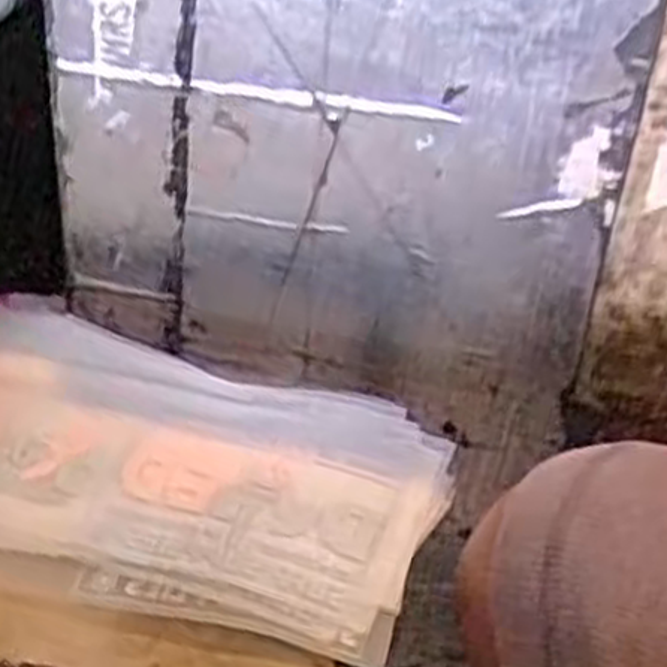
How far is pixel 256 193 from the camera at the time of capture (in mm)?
650

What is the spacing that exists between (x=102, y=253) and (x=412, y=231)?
0.18 metres

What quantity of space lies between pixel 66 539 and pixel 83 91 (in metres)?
0.25

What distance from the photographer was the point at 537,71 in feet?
1.94

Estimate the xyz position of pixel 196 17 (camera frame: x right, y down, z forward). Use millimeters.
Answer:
(-70, -156, 599)

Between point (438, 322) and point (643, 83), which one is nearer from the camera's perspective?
point (643, 83)

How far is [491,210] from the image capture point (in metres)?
0.63

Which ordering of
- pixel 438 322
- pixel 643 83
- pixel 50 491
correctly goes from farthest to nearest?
pixel 438 322 → pixel 643 83 → pixel 50 491

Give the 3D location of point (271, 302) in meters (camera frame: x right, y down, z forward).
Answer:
(-0.037, -0.017, 0.684)

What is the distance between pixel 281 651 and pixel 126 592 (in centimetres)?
7.3

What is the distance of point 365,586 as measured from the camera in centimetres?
48.9

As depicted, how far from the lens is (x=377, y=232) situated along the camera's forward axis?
65.1 cm

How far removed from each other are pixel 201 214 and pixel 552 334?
0.21 m

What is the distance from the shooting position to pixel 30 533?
0.51 meters

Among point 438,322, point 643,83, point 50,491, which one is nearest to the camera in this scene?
point 50,491

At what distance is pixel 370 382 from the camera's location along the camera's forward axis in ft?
2.32

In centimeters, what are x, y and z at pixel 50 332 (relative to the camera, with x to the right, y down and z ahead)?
(-15.4, -0.1, 62.3)

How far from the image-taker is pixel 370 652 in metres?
0.47

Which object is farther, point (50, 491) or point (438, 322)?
point (438, 322)

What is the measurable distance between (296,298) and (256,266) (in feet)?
0.10

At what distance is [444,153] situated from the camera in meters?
0.62

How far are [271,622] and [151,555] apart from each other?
0.06 metres
